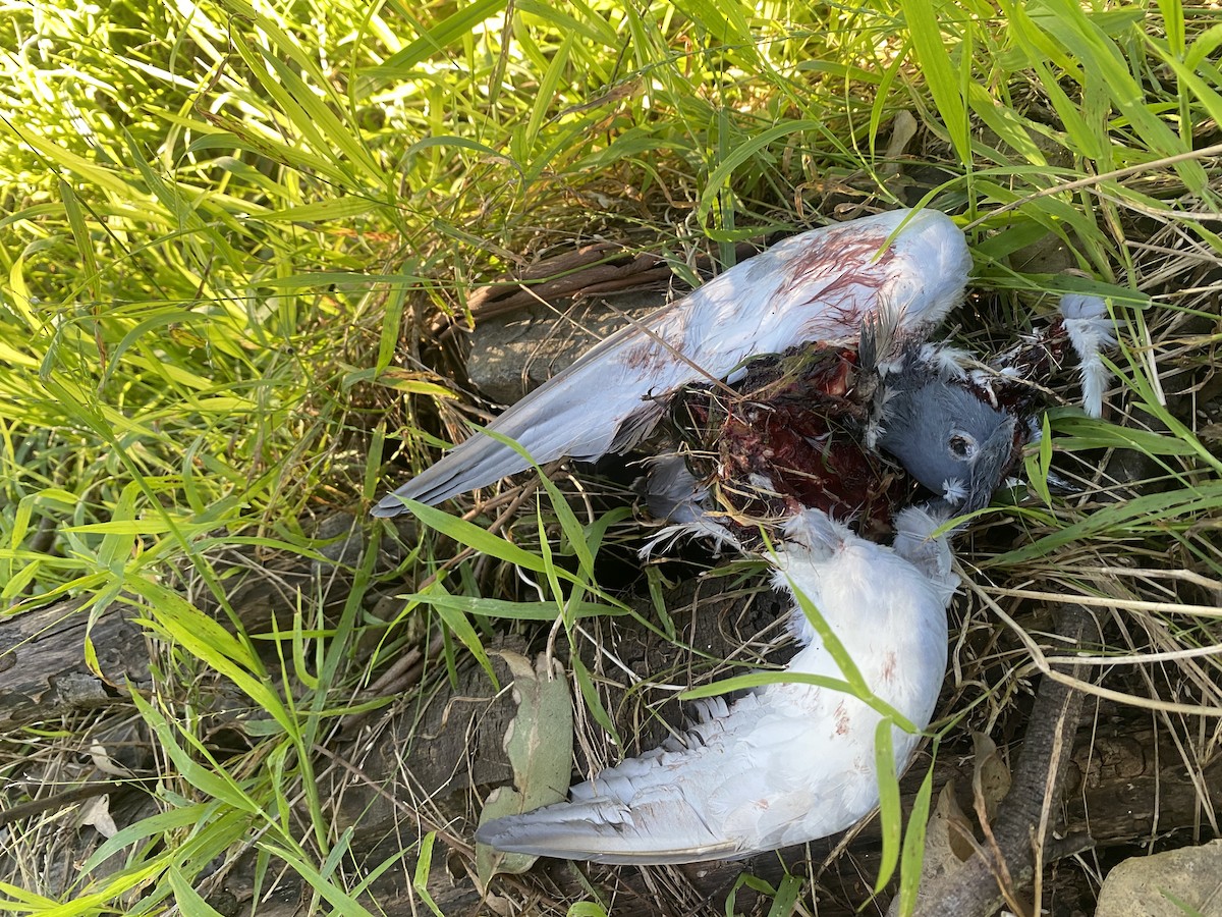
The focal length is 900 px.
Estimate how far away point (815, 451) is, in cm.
29.5
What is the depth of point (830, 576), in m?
0.290
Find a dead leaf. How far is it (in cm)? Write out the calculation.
Pixel: (530, 756)
Opposite edges: (485, 887), (554, 660)
Apparent size = sqrt((554 - 485)^2 + (887 - 660)^2) = 237 px
Actual size ≈ 8.6 cm
Distance from the camera = focal length * actual size / apparent size = 900 * 8.6 / 237 = 32.7 cm
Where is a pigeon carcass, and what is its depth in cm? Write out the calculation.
Pixel: (815, 554)
Opposite edges: (664, 862), (898, 212)
Apparent size = sqrt((898 - 664)^2 + (862 - 212)^2) = 691 px
Actual size ≈ 22.5 cm
Distance from the camera = focal length * actual size / apparent size = 900 * 22.5 / 691 = 29.3 cm
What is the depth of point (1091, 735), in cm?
29.8
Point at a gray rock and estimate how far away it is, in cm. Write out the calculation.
Pixel: (548, 340)
Opposite edges: (466, 372), (665, 293)
Apparent size = sqrt((665 - 466)^2 + (372 - 293)^2) = 214 px
Actual size ≈ 8.6 cm
Distance from the camera = focal length * actual size / apparent size = 900 * 8.6 / 214 = 36.2 cm
